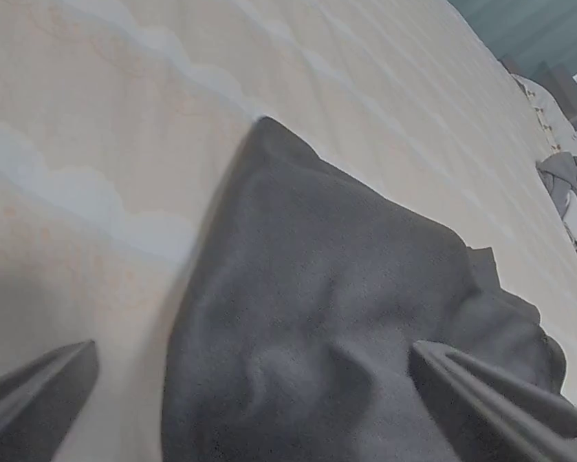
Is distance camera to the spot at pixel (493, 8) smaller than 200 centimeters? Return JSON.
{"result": true}
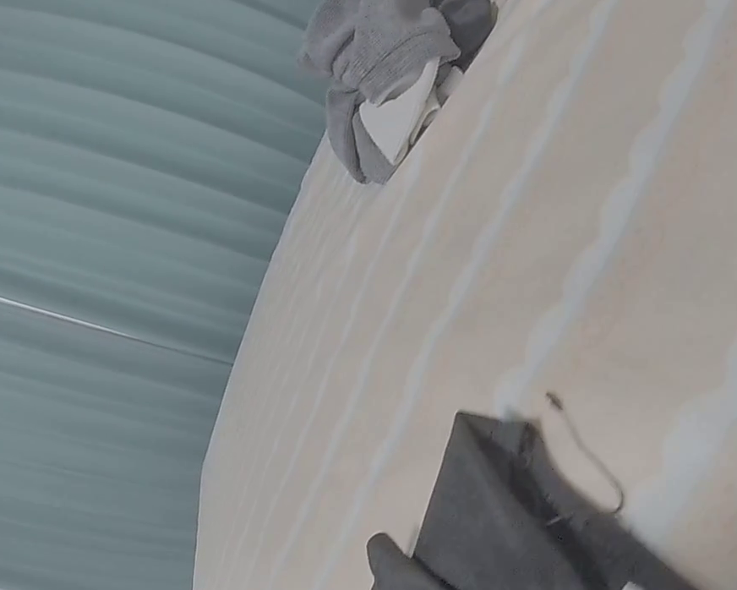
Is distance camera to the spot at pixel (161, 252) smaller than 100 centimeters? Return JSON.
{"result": false}
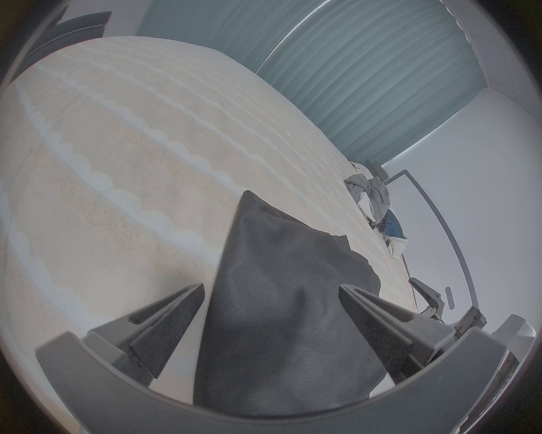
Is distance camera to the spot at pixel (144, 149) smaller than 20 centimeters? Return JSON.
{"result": true}
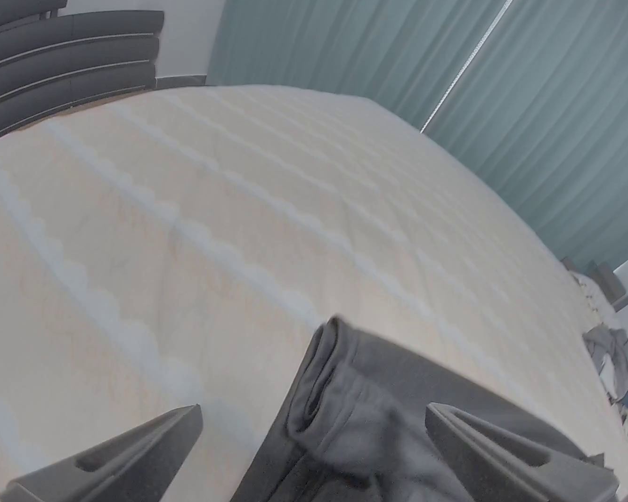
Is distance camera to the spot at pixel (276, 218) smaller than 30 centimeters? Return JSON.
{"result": true}
